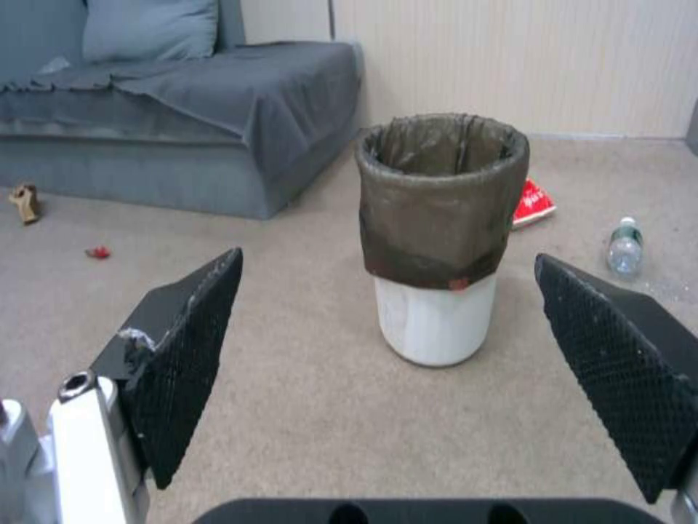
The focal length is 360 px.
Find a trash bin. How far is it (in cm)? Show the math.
Pixel: (430, 268)
Edges: (361, 240), (507, 240)
Apparent size = 507 - 361 = 146 px
Actual size ≈ 20.9 cm
Distance from the camera = focal length · actual size / apparent size = 360 · 20.9 / 146 = 51.5 cm
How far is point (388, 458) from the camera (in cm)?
47.6
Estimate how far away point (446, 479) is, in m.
0.446
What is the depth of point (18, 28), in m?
1.449
